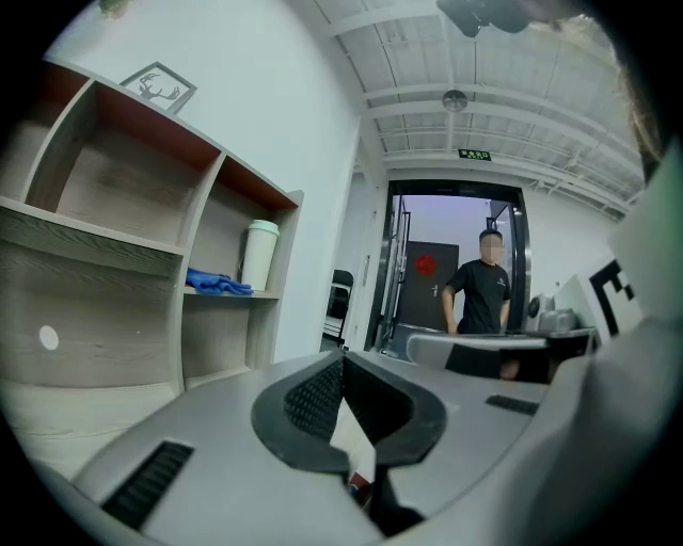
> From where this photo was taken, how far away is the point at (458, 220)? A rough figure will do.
135 in.
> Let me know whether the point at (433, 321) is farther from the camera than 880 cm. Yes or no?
No
